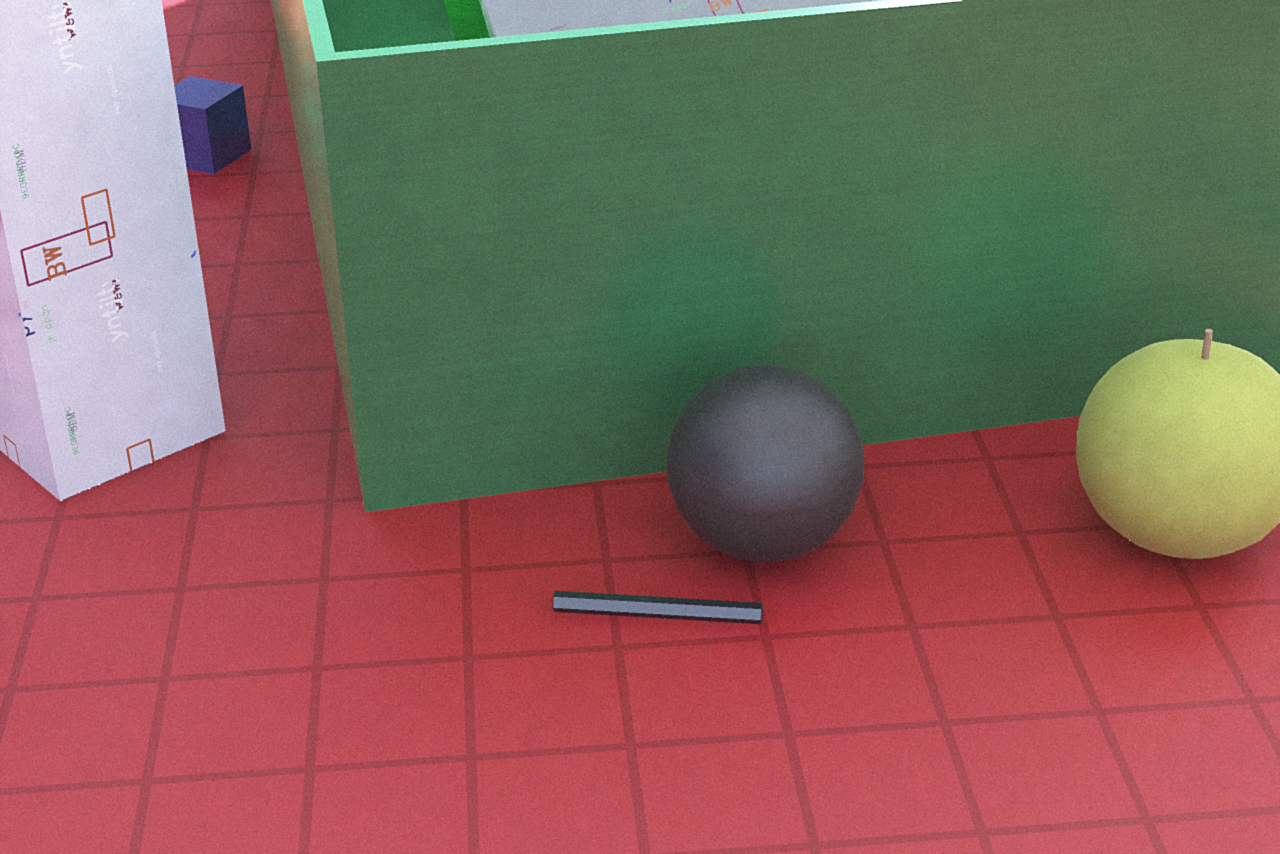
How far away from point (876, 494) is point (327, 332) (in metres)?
0.248

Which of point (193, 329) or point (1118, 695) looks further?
point (193, 329)

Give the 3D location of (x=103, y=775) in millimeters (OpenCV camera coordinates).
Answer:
(-160, 104, 597)

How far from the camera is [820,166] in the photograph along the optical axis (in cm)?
68.1

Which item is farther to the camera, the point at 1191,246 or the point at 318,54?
the point at 1191,246

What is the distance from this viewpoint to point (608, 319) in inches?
27.32

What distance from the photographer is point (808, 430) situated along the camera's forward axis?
25.41 inches

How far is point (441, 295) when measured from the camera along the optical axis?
2.215 feet

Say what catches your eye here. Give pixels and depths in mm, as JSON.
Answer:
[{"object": "block", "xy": [212, 123], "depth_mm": 951}]

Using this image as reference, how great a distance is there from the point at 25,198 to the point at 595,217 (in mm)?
190

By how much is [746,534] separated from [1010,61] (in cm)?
18.4

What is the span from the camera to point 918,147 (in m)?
0.685

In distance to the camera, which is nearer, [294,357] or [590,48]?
[590,48]

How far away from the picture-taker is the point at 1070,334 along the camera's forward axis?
740 millimetres

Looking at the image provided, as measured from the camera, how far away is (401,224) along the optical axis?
0.658 meters

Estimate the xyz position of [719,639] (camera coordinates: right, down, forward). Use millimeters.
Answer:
(26, 69, 647)

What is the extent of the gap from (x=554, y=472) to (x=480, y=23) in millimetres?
188

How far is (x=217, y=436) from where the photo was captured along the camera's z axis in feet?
2.488
